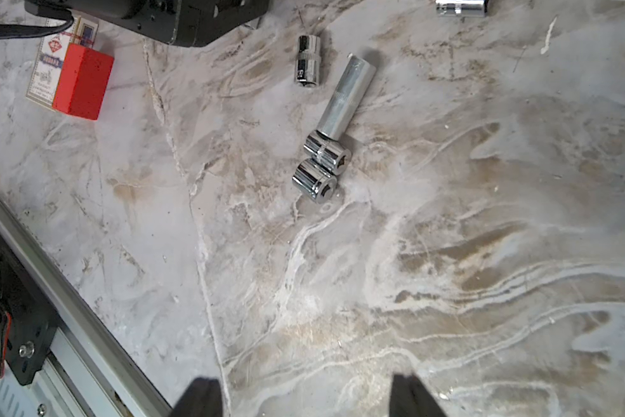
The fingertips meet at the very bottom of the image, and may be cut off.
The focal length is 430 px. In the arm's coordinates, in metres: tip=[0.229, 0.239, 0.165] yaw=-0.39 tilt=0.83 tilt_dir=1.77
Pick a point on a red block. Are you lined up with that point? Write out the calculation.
Red block: pixel (85, 66)
Spot straight below the gripper: (461, 313)
Error right in the image ~ -0.308 m
Error up in the image ~ 0.178 m
Image right, in the arm's axes = (cos(yaw), sin(yaw)) = (cos(-0.39), sin(-0.39)) = (0.925, -0.380)
Image up, in the arm's axes = (-sin(yaw), cos(yaw)) = (0.380, 0.925)
Move = error right * image right + error up * image up = -0.308 * (0.925, -0.380) + 0.178 * (0.380, 0.925) = (-0.217, 0.282) m
Goal = tip + move = (0.229, 0.239) + (-0.217, 0.282) = (0.012, 0.521) m
Distance to move = sqrt((-0.217)**2 + 0.282**2) = 0.356 m
Lined up (within 0.02 m)? 0.356 >= 0.02, so no
